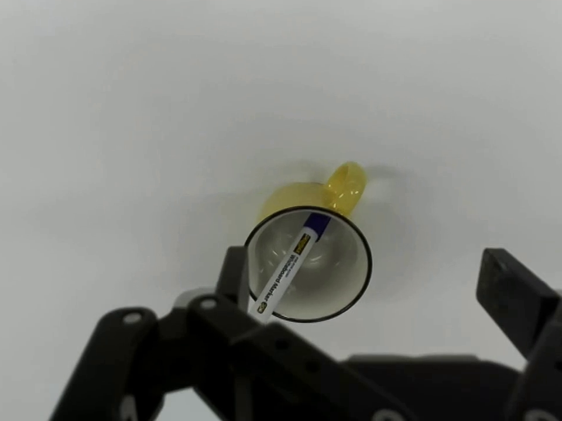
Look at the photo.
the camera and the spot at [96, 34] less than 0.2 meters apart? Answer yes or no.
no
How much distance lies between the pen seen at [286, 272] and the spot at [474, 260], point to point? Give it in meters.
My estimate is 0.192 meters.
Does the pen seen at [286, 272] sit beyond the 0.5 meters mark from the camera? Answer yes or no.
no
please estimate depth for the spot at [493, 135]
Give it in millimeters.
Looks like 362 millimeters.
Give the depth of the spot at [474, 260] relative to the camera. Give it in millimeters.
About 402 millimeters.
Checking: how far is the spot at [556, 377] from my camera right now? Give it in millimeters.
Estimated at 81 millimeters.
